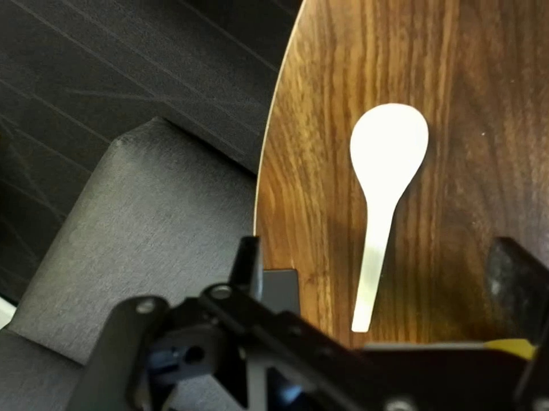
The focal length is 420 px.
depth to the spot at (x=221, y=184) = 1064 mm
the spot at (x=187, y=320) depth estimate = 113 mm
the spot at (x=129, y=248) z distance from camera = 1013 mm
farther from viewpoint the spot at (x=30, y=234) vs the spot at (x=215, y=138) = The spot at (x=30, y=234)
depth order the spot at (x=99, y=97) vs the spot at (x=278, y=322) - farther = The spot at (x=99, y=97)
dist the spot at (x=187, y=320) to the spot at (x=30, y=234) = 1633 mm
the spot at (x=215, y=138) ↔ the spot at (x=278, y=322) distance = 1254 mm
